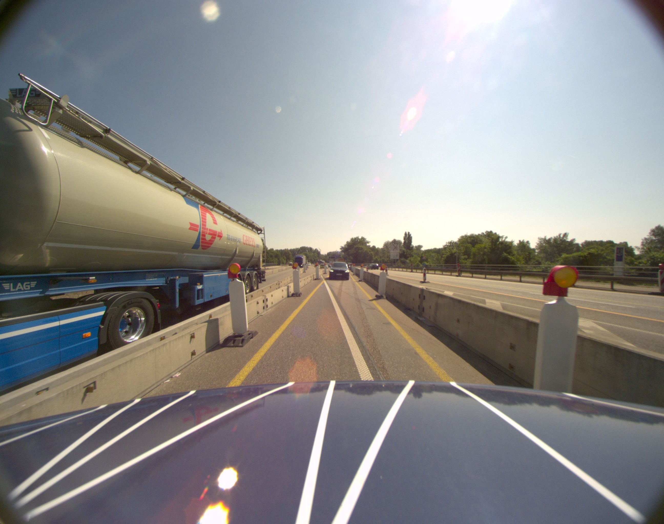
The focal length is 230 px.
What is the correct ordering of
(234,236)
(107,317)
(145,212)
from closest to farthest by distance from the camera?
(107,317), (145,212), (234,236)

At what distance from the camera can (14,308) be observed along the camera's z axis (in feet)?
9.77

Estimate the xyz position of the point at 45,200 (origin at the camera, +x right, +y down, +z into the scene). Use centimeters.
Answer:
(-356, -79, 288)

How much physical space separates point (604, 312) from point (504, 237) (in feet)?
81.0

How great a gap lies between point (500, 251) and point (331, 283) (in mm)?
23318

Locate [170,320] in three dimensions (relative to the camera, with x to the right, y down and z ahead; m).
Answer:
(-4.09, 1.39, 5.85)

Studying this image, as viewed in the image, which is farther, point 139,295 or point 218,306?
point 218,306

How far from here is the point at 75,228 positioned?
323 centimetres

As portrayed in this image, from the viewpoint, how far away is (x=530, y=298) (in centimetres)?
1149

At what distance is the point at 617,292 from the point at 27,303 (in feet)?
72.0

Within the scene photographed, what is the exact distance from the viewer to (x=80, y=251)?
342 cm

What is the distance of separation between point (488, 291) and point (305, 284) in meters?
11.2

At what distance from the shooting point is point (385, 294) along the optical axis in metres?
12.3

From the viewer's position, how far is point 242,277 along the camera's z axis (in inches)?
414

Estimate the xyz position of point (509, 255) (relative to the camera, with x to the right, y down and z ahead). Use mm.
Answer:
(20150, -1043, 26701)

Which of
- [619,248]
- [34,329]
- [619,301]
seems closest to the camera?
[34,329]

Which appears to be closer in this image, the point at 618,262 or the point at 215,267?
the point at 215,267

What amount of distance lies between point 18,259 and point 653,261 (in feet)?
91.9

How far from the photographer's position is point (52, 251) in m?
3.08

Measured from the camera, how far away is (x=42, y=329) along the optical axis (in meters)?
2.85

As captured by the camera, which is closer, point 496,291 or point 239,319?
point 239,319

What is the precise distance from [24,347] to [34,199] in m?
1.73

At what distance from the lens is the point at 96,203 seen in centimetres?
352
